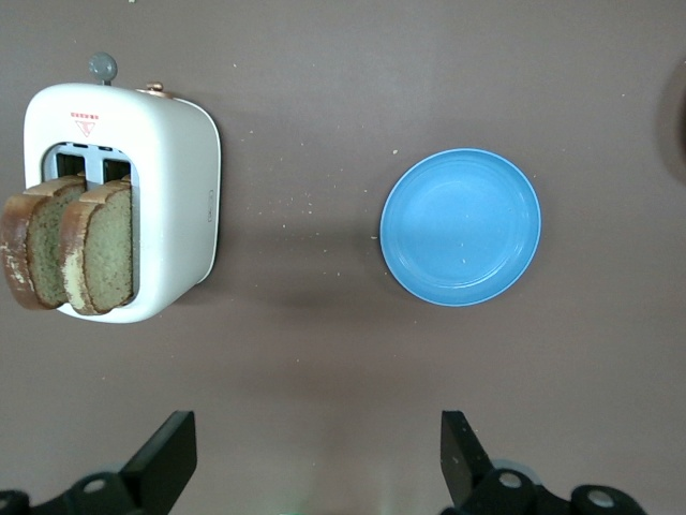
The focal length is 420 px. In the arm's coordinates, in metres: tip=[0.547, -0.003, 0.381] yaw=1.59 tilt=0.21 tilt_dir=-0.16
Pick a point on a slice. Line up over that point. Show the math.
Slice: at (32, 214)
Spot straight below the gripper: (349, 222)
Offset right in the picture ≈ -0.234 m
Offset up in the picture ≈ 0.056 m
Picture right, in the arm's axes = (cos(yaw), sin(yaw)) = (cos(1.59), sin(1.59)) = (-0.019, 1.000)
Picture up, in the arm's axes = (-sin(yaw), cos(yaw)) = (-1.000, -0.019)
Move = offset right · picture right + offset up · picture up = -0.234 · (-0.019, 1.000) + 0.056 · (-1.000, -0.019) = (-0.052, -0.235) m
Goal = tip + move = (0.547, -0.003) + (-0.052, -0.235) = (0.495, -0.238) m
Length of the move = √((-0.052)² + (-0.235)²) = 0.241 m
Lined up already (within 0.02 m)? 0.241 ≥ 0.02, so no
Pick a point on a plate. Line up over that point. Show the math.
Plate: at (461, 219)
Spot straight below the gripper: (349, 222)
Offset right in the picture ≈ 0.143 m
Offset up in the picture ≈ 0.002 m
Picture right, in the arm's axes = (cos(yaw), sin(yaw)) = (cos(1.59), sin(1.59)) = (-0.019, 1.000)
Picture up, in the arm's axes = (-sin(yaw), cos(yaw)) = (-1.000, -0.019)
Move = offset right · picture right + offset up · picture up = 0.143 · (-0.019, 1.000) + 0.002 · (-1.000, -0.019) = (-0.005, 0.143) m
Goal = tip + move = (0.547, -0.003) + (-0.005, 0.143) = (0.542, 0.140) m
Length of the move = √((-0.005)² + 0.143²) = 0.143 m
Lined up already (within 0.02 m)? 0.143 ≥ 0.02, so no
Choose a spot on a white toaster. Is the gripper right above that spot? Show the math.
White toaster: at (113, 133)
Spot straight below the gripper: (349, 222)
Offset right in the picture ≈ -0.199 m
Offset up in the picture ≈ 0.114 m
Picture right, in the arm's axes = (cos(yaw), sin(yaw)) = (cos(1.59), sin(1.59)) = (-0.019, 1.000)
Picture up, in the arm's axes = (-sin(yaw), cos(yaw)) = (-1.000, -0.019)
Move = offset right · picture right + offset up · picture up = -0.199 · (-0.019, 1.000) + 0.114 · (-1.000, -0.019) = (-0.110, -0.201) m
Goal = tip + move = (0.547, -0.003) + (-0.110, -0.201) = (0.437, -0.204) m
Length of the move = √((-0.110)² + (-0.201)²) = 0.229 m
Lined up (within 0.02 m)? 0.229 ≥ 0.02, so no
